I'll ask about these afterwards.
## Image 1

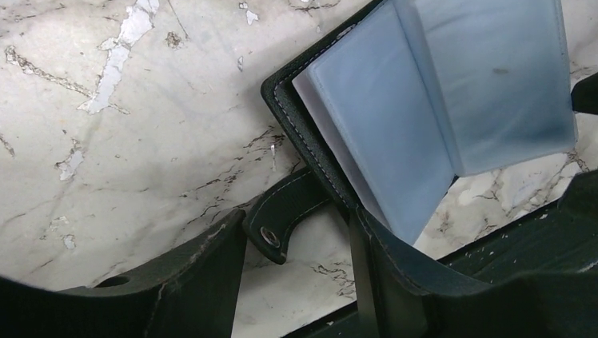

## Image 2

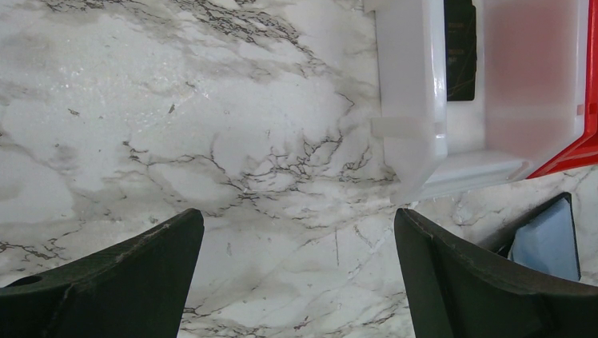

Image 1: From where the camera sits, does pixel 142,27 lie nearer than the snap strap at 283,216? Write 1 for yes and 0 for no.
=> 1
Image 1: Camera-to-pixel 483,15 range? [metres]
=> Along the camera's viewing axis, pixel 483,15 is 0.136 m out.
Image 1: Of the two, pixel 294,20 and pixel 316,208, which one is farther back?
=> Looking at pixel 294,20 and pixel 316,208, the one further back is pixel 316,208.
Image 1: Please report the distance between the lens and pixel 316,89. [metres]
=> Pixel 316,89 sits 0.122 m from the camera.
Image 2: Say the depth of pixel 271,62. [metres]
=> In camera coordinates, pixel 271,62 has a depth of 0.241 m.
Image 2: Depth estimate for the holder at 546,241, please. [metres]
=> The holder at 546,241 sits 0.297 m from the camera.
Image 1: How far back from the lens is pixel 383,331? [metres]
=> The estimated depth of pixel 383,331 from the camera is 0.085 m.
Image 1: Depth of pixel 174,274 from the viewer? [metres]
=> The estimated depth of pixel 174,274 from the camera is 0.079 m.
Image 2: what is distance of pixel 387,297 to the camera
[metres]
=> Looking through the camera, pixel 387,297 is about 0.291 m away.
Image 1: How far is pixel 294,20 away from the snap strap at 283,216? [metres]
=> The snap strap at 283,216 lies at a distance from pixel 294,20 of about 0.081 m.
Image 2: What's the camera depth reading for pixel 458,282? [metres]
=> Pixel 458,282 has a depth from the camera of 0.085 m.
